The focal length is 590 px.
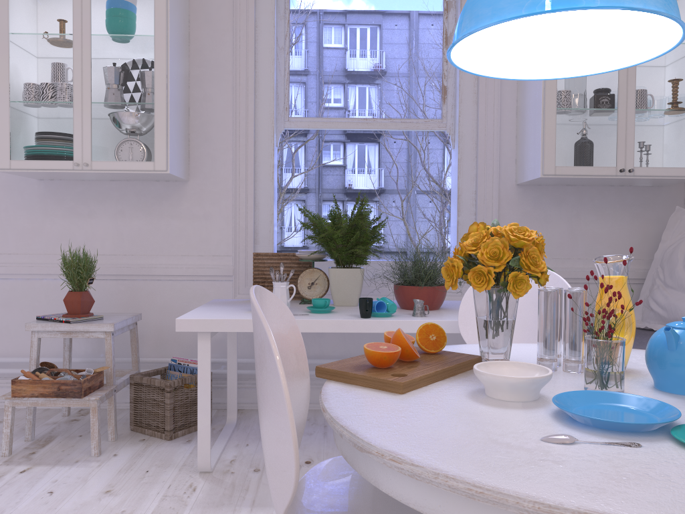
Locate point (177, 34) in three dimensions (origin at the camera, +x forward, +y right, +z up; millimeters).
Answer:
(2982, -829, 1118)

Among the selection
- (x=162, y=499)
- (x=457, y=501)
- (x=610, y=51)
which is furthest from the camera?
(x=162, y=499)

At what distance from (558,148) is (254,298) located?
2.33 m

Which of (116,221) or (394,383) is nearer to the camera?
(394,383)

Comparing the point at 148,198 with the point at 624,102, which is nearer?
the point at 624,102

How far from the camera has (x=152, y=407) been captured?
277 centimetres

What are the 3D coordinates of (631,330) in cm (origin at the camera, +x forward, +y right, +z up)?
(134, 65, -17)

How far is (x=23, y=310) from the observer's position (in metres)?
3.25

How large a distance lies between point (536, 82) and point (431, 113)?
645 mm

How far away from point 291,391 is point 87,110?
2.20 meters

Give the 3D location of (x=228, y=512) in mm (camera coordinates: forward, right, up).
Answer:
(2006, -386, -863)

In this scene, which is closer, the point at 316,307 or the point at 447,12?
the point at 316,307

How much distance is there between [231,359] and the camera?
9.66 feet

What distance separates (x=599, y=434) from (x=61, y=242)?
9.98 feet

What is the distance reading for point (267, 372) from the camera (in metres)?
0.89

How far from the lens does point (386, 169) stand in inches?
260

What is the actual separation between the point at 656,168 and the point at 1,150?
10.4 feet

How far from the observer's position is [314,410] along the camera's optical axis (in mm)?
3202

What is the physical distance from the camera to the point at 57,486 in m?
2.20

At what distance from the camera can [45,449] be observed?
2.58m

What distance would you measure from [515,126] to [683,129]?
807 millimetres

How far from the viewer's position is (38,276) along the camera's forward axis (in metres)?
3.23

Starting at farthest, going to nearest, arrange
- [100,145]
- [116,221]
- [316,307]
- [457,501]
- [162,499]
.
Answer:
1. [116,221]
2. [100,145]
3. [316,307]
4. [162,499]
5. [457,501]
